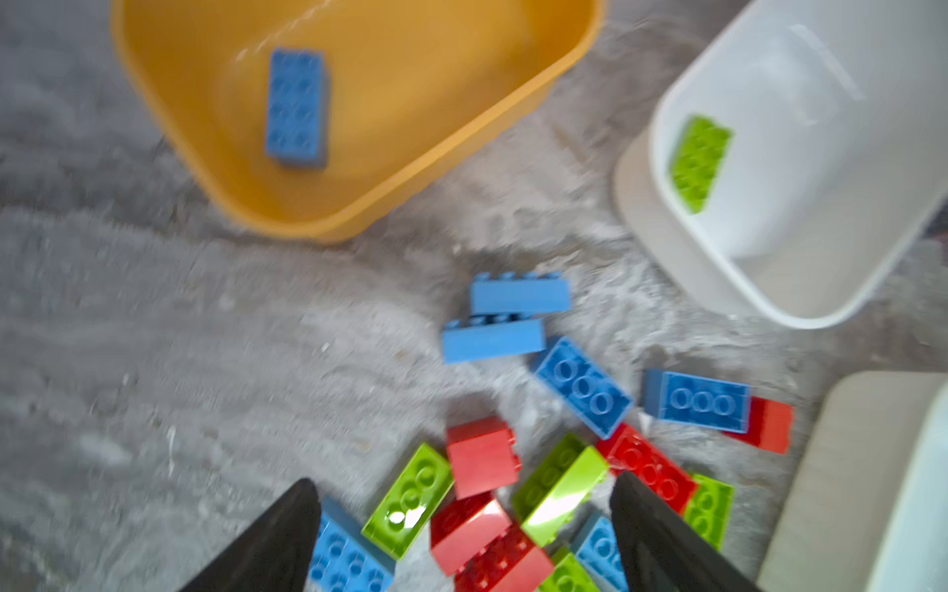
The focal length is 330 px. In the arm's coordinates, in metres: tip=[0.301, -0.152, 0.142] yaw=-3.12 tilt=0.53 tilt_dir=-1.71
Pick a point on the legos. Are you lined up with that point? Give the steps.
Legos: pixel (581, 386)
Where the gripper would land: (441, 395)
Gap right in the image: about 0.094 m
Gap up in the image: about 0.007 m
Image right, in the arm's axes = (cos(yaw), sin(yaw)) = (cos(-3.12), sin(-3.12)) = (-1.000, -0.022)
Image up, in the arm's axes = (-sin(yaw), cos(yaw)) = (0.022, -1.000)
Move = gap right * image right + gap up * image up = 0.094 * (-1.000, -0.022) + 0.007 * (0.022, -1.000) = (-0.094, -0.009) m
Goal = tip + move = (0.301, -0.152) + (-0.094, -0.009) = (0.207, -0.161) m
Length of the move = sqrt((-0.094)^2 + (-0.009)^2) = 0.094 m
Lined up (within 0.02 m)? 0.094 >= 0.02, so no
